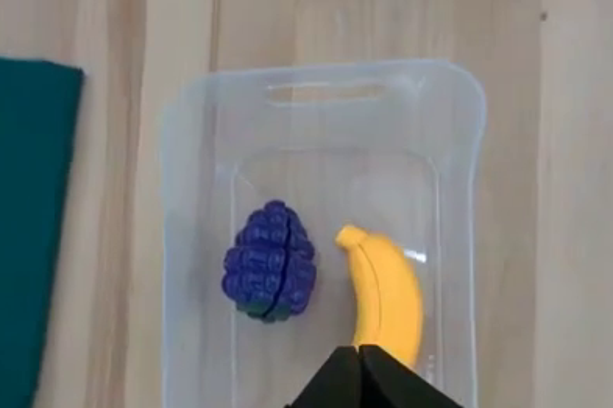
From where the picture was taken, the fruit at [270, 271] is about 244 mm away.
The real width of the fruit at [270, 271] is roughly 44 mm.
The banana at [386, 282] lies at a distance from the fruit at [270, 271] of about 57 mm.
